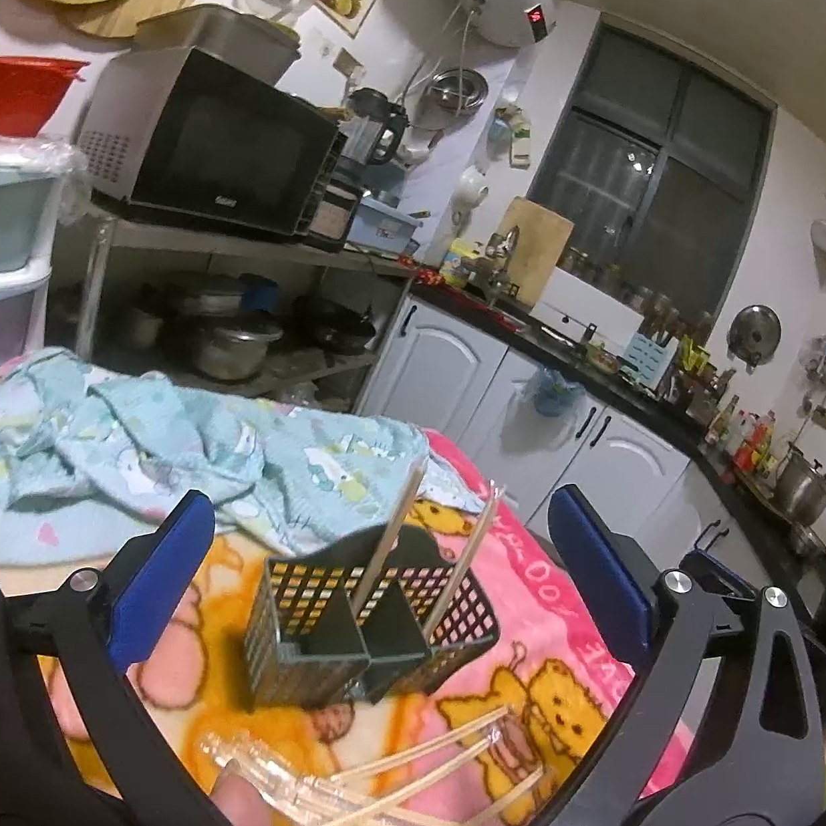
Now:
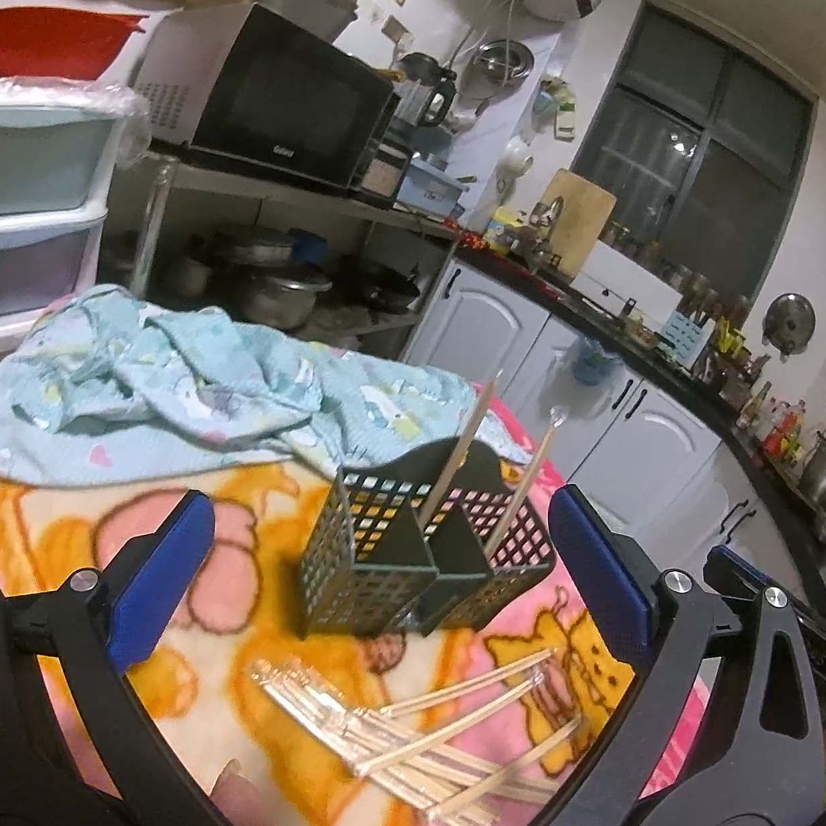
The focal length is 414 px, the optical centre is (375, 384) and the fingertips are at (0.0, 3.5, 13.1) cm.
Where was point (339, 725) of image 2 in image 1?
[290, 793]
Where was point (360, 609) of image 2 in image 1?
[305, 683]
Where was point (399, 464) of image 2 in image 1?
[329, 550]
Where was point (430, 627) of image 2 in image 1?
[377, 696]
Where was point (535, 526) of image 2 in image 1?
[478, 598]
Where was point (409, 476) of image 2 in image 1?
[340, 560]
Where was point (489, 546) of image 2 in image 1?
[428, 625]
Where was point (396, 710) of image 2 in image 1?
[347, 777]
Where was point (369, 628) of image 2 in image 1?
[316, 699]
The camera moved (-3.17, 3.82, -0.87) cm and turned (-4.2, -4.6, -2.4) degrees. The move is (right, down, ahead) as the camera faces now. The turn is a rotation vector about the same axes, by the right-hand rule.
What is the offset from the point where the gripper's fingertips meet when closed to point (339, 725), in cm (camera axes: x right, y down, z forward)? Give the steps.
Match in image 1: (290, 793)
Lens distortion: too large to triangulate
Depth by eye ≈ 20.9 cm
Right of the camera ≈ -2.4 cm
Down from the camera ≈ 23.1 cm
Offset = (right, down, depth) − fingertips = (-2.4, 23.1, 20.9) − (0.0, 3.5, 13.1) = (-2.4, 19.6, 7.8) cm
If I closed now, would that point be between the fingertips? no
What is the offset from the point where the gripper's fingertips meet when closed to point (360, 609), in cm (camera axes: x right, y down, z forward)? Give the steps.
Match in image 1: (305, 683)
Lens distortion: too large to triangulate
Depth by eye ≈ 25.9 cm
Right of the camera ≈ -1.0 cm
Down from the camera ≈ 15.8 cm
Offset = (right, down, depth) − fingertips = (-1.0, 15.8, 25.9) − (0.0, 3.5, 13.1) = (-1.0, 12.3, 12.8) cm
If I closed now, would that point be between the fingertips? no
